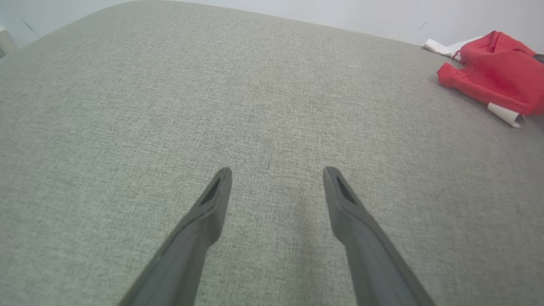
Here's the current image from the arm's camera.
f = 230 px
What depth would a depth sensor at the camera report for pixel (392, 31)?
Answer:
0.521 m
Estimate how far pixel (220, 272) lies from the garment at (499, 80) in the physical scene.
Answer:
0.304 m
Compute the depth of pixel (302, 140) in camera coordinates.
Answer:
0.167 m
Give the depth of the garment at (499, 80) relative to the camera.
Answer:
0.215 m
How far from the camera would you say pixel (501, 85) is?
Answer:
0.214 m
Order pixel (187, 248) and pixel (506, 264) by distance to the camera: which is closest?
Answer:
pixel (187, 248)
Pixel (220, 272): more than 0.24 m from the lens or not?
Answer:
nope
